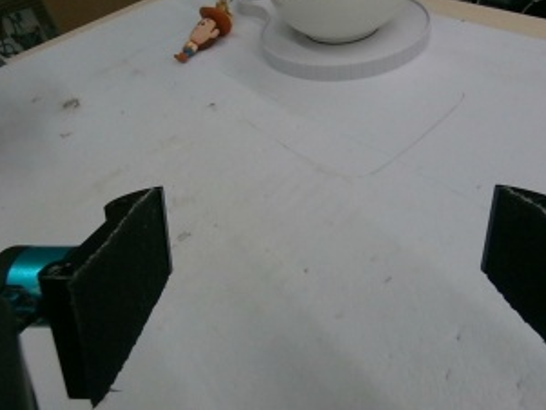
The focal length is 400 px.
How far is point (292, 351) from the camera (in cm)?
18.4
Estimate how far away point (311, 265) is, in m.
0.215
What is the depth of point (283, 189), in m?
0.261
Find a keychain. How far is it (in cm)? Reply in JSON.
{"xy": [213, 26], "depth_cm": 42.3}
